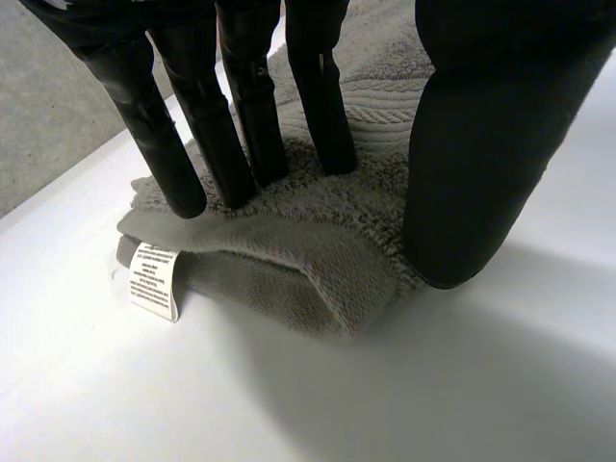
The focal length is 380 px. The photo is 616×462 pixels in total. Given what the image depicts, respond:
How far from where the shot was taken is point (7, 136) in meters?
0.579

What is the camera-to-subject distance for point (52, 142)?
2.017ft

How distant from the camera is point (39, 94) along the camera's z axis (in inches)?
23.23

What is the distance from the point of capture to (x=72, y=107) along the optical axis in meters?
0.619

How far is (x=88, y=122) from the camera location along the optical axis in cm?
63.7

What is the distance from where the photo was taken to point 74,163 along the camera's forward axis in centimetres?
63.8

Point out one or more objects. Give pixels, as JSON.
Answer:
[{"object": "white label", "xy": [155, 281]}]

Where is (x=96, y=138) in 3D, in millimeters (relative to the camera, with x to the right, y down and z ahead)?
(-368, -167, 650)

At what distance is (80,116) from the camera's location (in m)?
0.628

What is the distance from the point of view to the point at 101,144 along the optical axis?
0.656 meters
